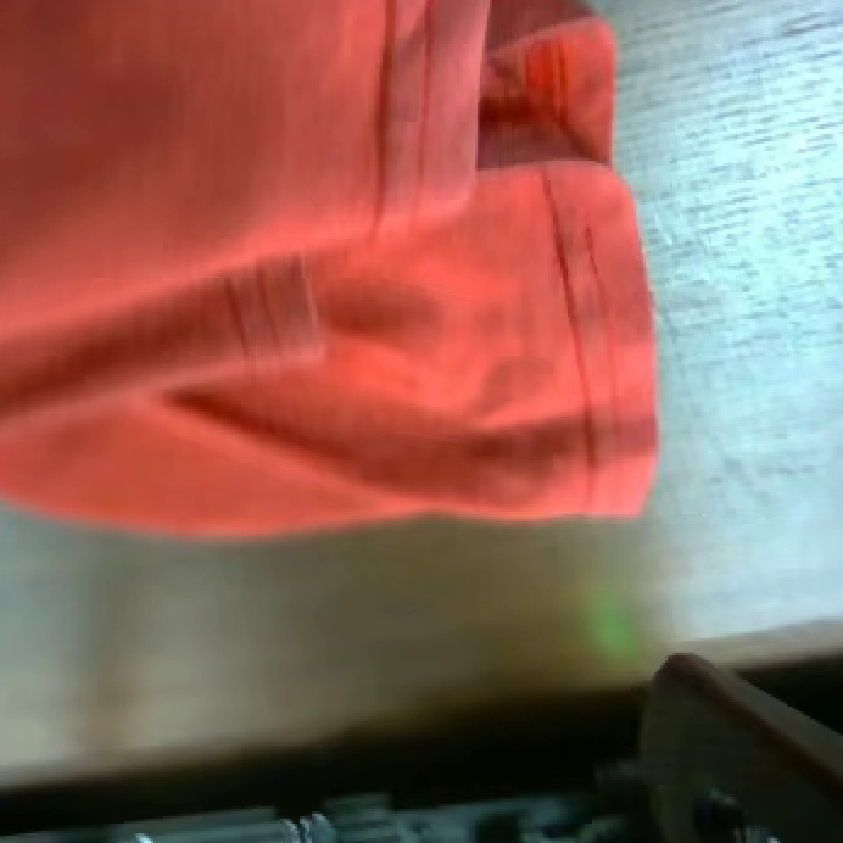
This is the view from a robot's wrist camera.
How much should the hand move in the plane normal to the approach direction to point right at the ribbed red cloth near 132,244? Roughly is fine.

The gripper should go 3 cm left and 4 cm up.

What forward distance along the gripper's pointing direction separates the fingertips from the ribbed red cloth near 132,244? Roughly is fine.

Around 6 cm forward.

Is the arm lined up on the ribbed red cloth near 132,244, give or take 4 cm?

no

